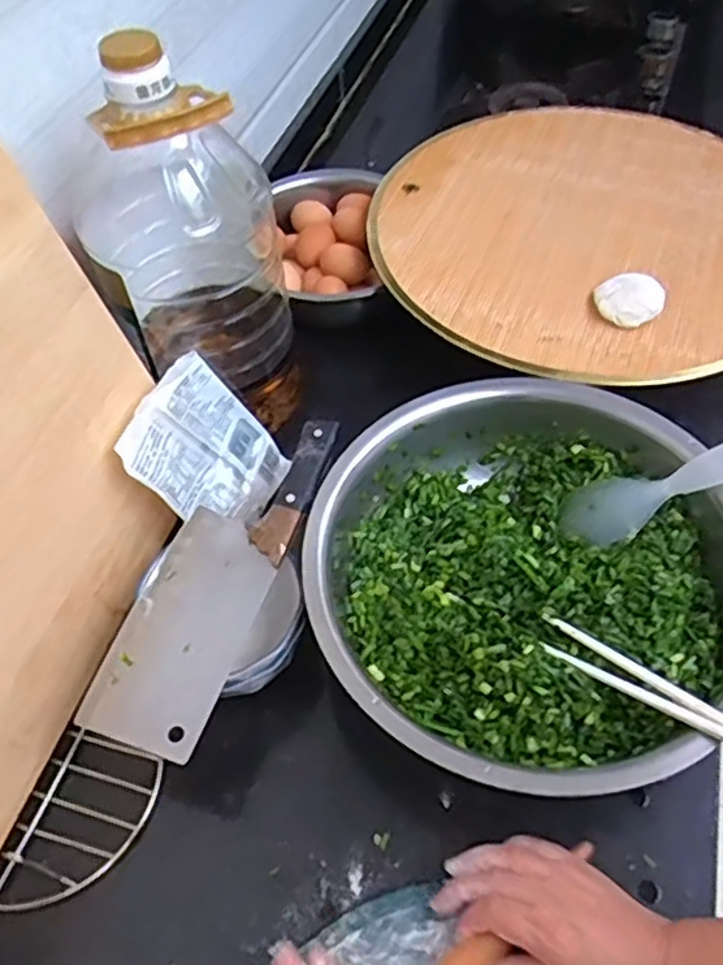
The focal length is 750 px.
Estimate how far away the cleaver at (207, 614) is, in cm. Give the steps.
Edges: (315, 420), (148, 757)
Real size ≈ 28.7 cm
Apparent size = √((315 - 148)² + (757 - 420)²) = 376 px
Distance from the camera = focal length · real size / apparent size = 750 · 28.7 / 376 = 57.2 cm
